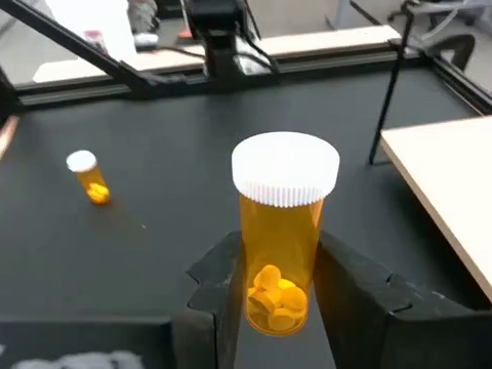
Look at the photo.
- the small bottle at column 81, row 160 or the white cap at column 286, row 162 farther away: The small bottle
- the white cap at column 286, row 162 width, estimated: 27 mm
